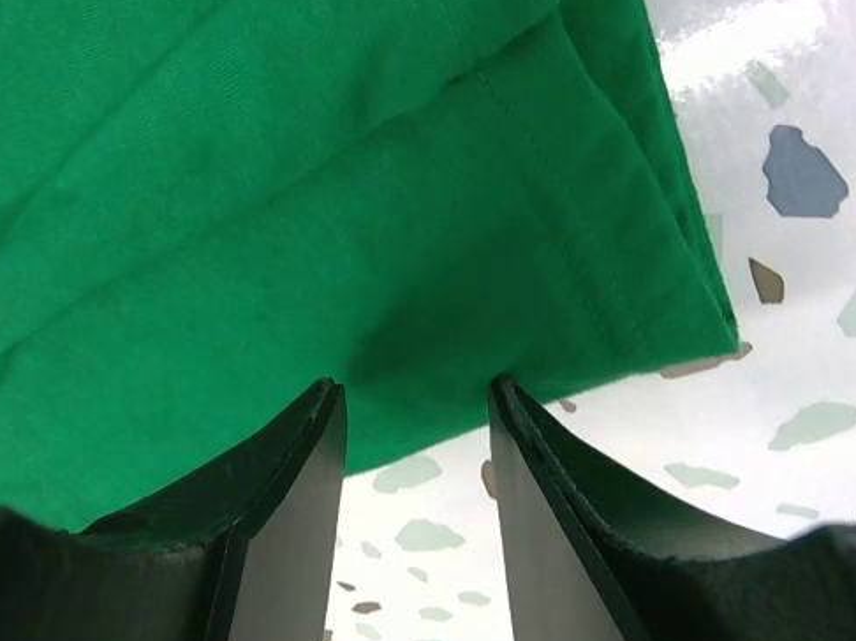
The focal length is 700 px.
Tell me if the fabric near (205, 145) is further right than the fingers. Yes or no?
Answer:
No
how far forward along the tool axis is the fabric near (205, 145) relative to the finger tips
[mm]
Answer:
~25 mm
